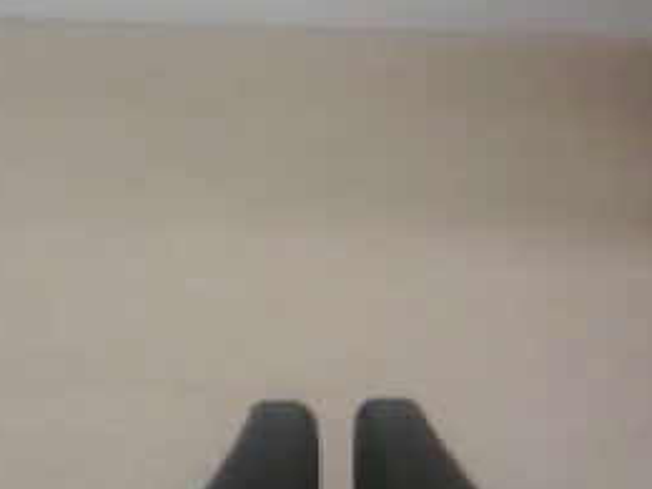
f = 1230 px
Q1. Pixel (347, 374) and pixel (154, 194): which of them is farther from the lens?
A1. Pixel (154, 194).

Q2. What is the distance between the camera and pixel (425, 68) (inches)? Round it.
A2. It's about 25 inches away.

Q3. I need to know: is pixel (552, 6) nearer the camera than pixel (638, 387) is? True or false?
A3. False

Q4. Can you tell how far pixel (545, 146) is from the camera (inches)? Round it.
A4. That's 22 inches.

Q5. How far is pixel (347, 374) located from pixel (410, 116) (inches)? Round it.
A5. approx 8 inches

Q6. What depth would a depth sensor at the camera report for pixel (410, 116) (inches)? Round it.
A6. 23 inches.

Q7. Find the distance between pixel (545, 146) and pixel (552, 6). (Unit: inches) Round it.
A7. Looks like 4 inches.

Q8. Q: distance between pixel (425, 68) and pixel (638, 387) (inches)? Round it.
A8. Best guess: 10 inches.

